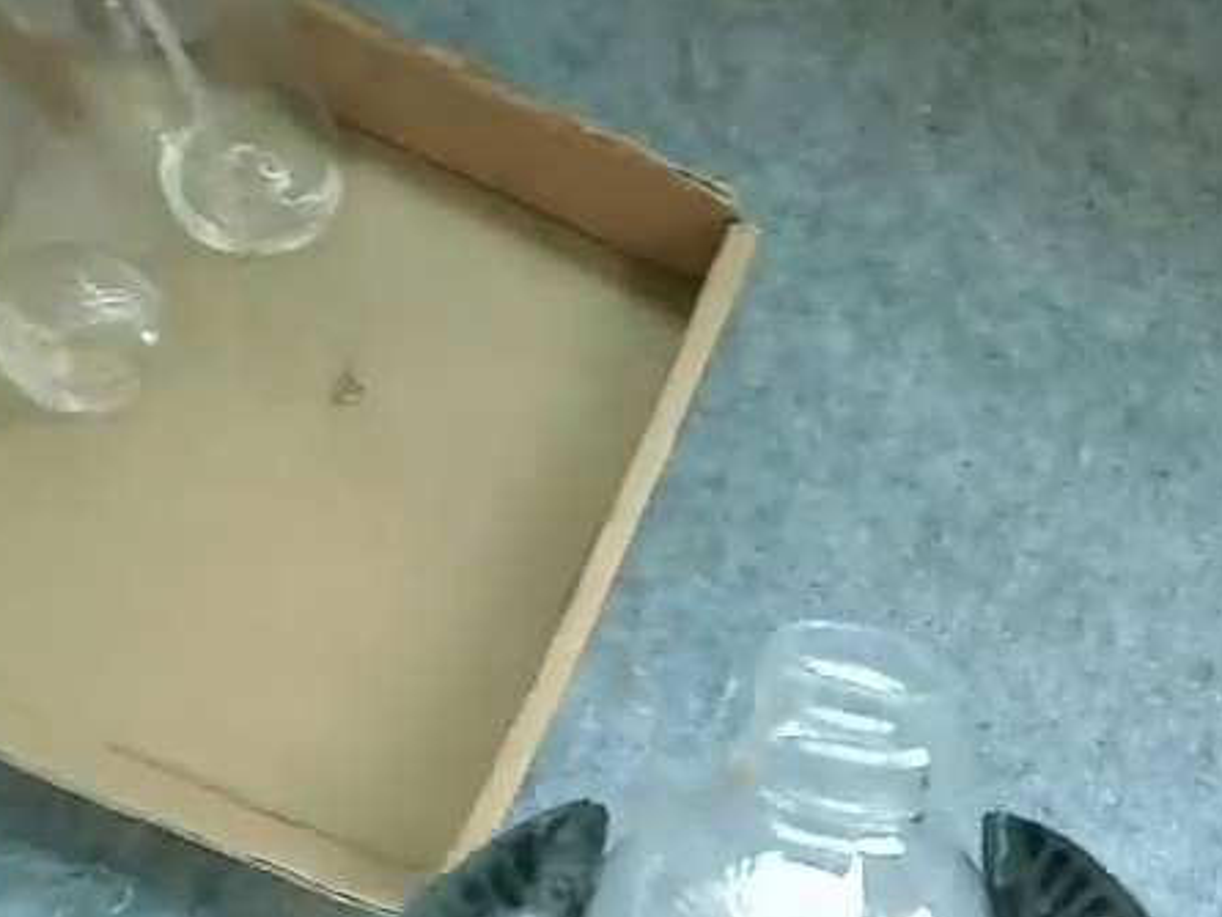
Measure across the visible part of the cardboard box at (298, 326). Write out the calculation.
Physical span ≈ 15.4 cm
Opposite edges: (89, 796), (424, 44)
Span in the image = √((424 - 89)² + (796 - 44)²) = 823 px
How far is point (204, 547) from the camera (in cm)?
26.2
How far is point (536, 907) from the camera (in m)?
0.107
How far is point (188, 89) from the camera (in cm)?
23.0
